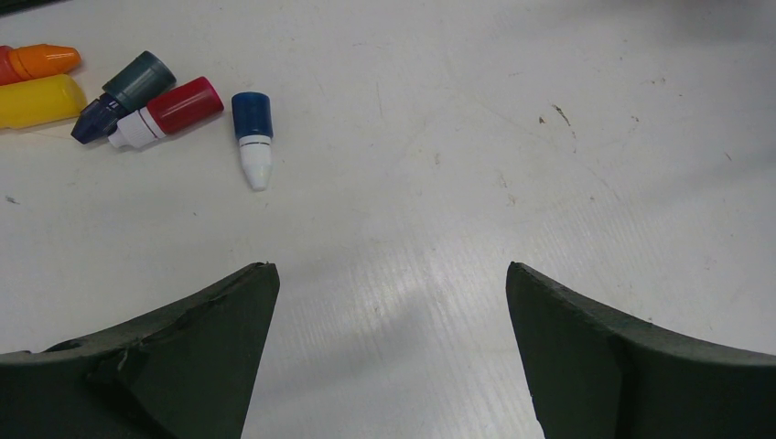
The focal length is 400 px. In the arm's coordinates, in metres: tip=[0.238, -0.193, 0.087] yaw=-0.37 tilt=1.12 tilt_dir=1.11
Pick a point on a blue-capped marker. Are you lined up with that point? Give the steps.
Blue-capped marker: at (252, 114)
Spot straight below the gripper: (366, 287)
Error right in the picture ≈ -0.066 m
Error up in the picture ≈ 0.089 m
Picture right, in the arm's axes = (cos(yaw), sin(yaw)) = (cos(-0.37), sin(-0.37)) = (0.932, -0.362)
Picture up, in the arm's axes = (-sin(yaw), cos(yaw)) = (0.362, 0.932)
Move = error right × picture right + error up × picture up = -0.066 × (0.932, -0.362) + 0.089 × (0.362, 0.932) = (-0.029, 0.107) m
New position = tip + move = (0.238, -0.193) + (-0.029, 0.107) = (0.209, -0.086) m
Distance to move = √((-0.029)² + 0.107²) = 0.111 m
Lined up (within 0.02 m)? 0.111 ≥ 0.02, so no
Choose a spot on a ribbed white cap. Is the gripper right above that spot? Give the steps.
Ribbed white cap: at (254, 144)
Spot straight below the gripper: (366, 287)
Error right in the picture ≈ -0.064 m
Error up in the picture ≈ 0.074 m
Picture right, in the arm's axes = (cos(yaw), sin(yaw)) = (cos(-0.37), sin(-0.37)) = (0.932, -0.362)
Picture up, in the arm's axes = (-sin(yaw), cos(yaw)) = (0.362, 0.932)
Move = error right × picture right + error up × picture up = -0.064 × (0.932, -0.362) + 0.074 × (0.362, 0.932) = (-0.033, 0.092) m
New position = tip + move = (0.238, -0.193) + (-0.033, 0.092) = (0.205, -0.101) m
Distance to move = √((-0.033)² + 0.092²) = 0.098 m
Lined up (within 0.02 m)? 0.098 ≥ 0.02, so no
